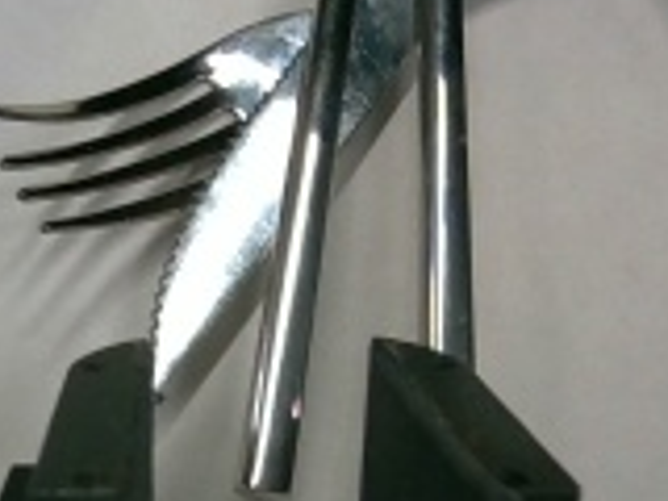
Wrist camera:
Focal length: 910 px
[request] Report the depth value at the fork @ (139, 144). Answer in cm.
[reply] about 14.0 cm
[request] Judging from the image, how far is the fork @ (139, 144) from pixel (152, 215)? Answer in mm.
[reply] about 12 mm
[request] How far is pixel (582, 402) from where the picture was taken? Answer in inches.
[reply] about 5.6 in
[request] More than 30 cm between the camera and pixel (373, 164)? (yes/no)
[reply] no
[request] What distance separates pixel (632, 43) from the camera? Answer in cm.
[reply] about 16.7 cm
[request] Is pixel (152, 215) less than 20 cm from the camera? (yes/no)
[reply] yes
